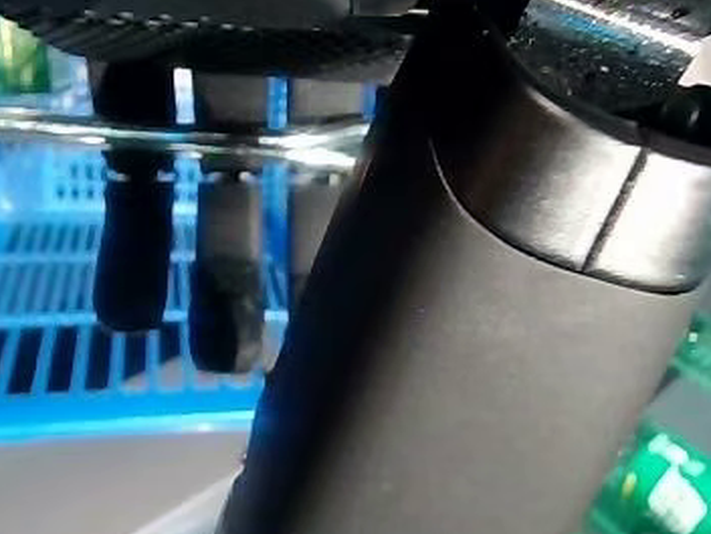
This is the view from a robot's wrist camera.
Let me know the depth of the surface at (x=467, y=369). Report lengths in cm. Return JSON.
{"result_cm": 6.4}
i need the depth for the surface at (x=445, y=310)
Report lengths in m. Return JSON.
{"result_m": 0.061}
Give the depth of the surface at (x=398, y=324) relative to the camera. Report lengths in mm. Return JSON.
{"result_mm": 62}
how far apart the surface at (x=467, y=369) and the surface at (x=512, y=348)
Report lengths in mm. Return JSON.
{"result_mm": 5}
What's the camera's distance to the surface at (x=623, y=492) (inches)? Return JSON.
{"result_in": 17.7}
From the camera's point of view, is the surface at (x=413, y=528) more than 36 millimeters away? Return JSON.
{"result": true}
